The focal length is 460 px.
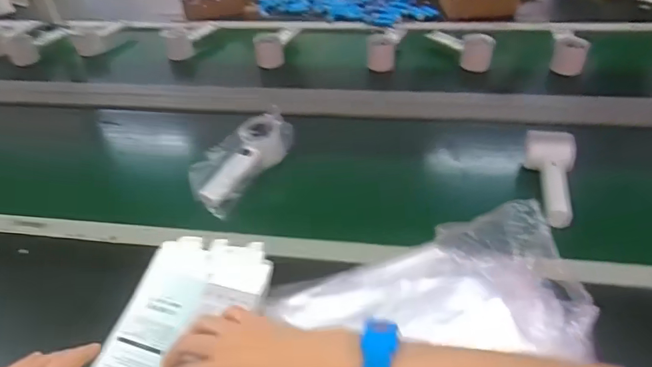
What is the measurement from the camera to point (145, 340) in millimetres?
452

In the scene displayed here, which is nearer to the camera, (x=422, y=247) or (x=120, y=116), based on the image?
(x=422, y=247)

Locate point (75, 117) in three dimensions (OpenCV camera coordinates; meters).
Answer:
(-0.481, -0.126, 0.890)

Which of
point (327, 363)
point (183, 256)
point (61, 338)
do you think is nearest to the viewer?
point (327, 363)

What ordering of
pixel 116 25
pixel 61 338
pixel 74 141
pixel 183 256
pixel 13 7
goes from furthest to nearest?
pixel 13 7, pixel 116 25, pixel 74 141, pixel 61 338, pixel 183 256

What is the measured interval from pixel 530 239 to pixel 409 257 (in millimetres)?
149

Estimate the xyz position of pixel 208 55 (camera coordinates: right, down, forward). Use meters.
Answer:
(-0.270, -0.292, 1.060)

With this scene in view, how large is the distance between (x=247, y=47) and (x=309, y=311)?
2.450 ft

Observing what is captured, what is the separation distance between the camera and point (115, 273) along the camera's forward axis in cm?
81.2

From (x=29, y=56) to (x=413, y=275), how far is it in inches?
39.70

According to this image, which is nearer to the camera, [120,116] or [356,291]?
[356,291]

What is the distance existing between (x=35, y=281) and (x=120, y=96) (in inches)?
15.22

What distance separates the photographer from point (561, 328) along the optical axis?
42.7cm

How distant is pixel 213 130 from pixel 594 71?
120.8 centimetres

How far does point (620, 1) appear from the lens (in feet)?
3.648

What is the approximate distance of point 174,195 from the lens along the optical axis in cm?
95.3

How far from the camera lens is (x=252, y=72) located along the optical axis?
108.9 centimetres

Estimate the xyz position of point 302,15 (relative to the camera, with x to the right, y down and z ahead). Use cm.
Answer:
(-5.9, -41.8, 114.8)

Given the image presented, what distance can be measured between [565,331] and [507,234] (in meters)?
0.137

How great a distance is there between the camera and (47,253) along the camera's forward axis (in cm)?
77.6

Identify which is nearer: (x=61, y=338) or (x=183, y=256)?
(x=183, y=256)

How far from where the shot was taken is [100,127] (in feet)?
2.971

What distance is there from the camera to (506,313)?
0.456m
